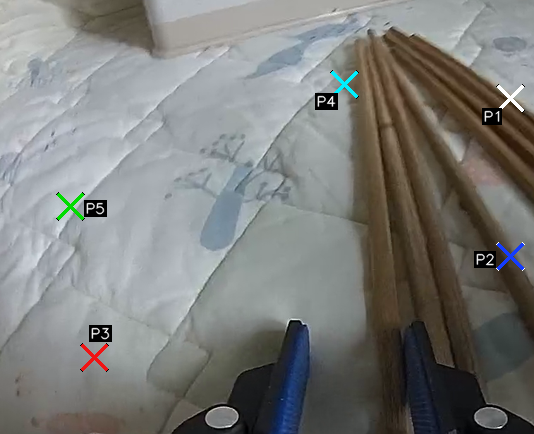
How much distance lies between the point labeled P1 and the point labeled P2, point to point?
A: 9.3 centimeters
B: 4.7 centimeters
A
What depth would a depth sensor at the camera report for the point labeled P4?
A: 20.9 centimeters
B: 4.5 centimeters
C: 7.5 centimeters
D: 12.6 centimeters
A
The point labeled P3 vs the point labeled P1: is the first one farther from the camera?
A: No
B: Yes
A
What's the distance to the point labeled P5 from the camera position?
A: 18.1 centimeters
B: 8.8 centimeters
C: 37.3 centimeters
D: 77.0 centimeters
A
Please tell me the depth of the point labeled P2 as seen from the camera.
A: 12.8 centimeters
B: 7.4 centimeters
A
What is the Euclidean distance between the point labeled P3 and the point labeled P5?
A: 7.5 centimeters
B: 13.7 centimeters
A
